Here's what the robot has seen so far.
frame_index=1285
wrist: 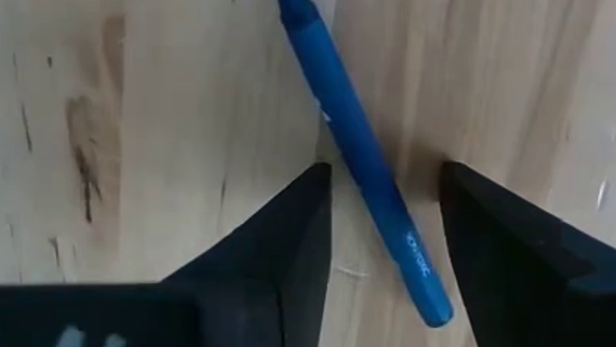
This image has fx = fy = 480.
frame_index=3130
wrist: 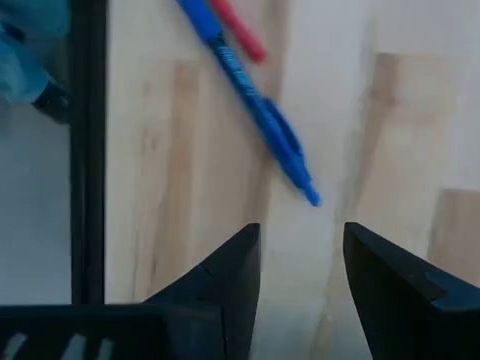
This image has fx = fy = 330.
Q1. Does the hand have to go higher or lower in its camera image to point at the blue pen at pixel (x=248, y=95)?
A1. up

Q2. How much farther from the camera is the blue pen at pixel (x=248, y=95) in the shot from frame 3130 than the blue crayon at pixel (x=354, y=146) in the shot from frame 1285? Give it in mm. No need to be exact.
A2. 60

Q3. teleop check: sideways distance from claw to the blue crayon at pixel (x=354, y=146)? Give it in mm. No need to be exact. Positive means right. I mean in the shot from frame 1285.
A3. -9

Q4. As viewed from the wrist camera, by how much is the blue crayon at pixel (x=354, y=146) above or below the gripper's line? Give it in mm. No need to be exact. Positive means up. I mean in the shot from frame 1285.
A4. +11

